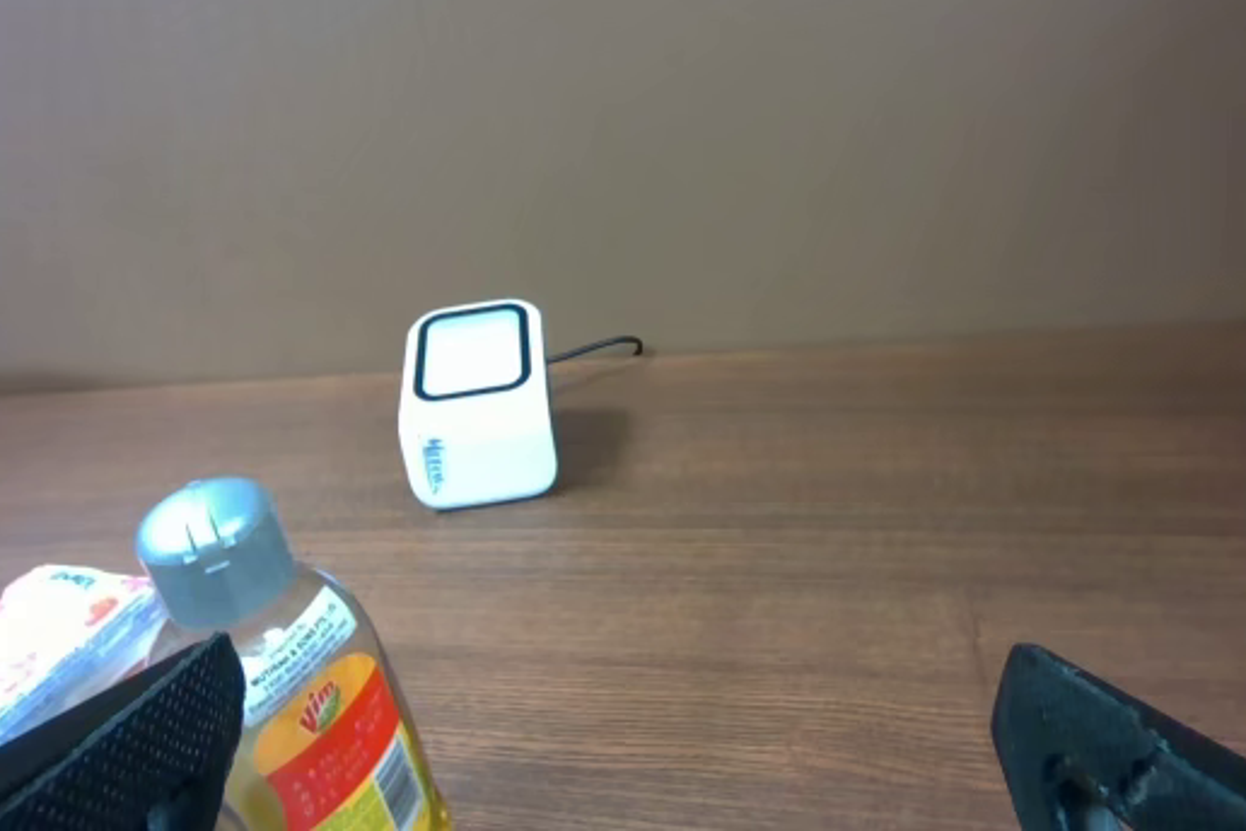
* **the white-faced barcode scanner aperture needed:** 8.7 centimetres
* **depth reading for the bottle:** 19.9 centimetres
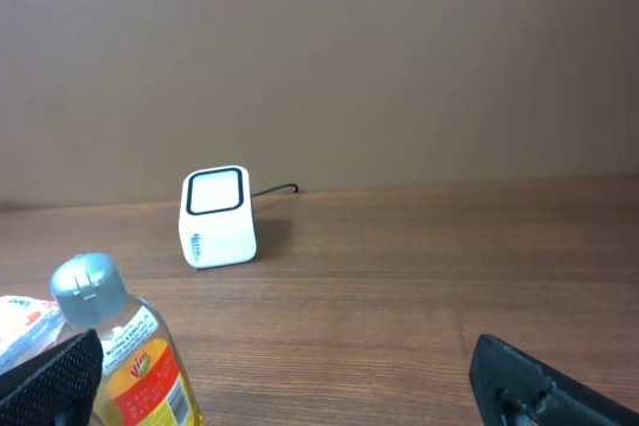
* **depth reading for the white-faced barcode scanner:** 45.3 centimetres
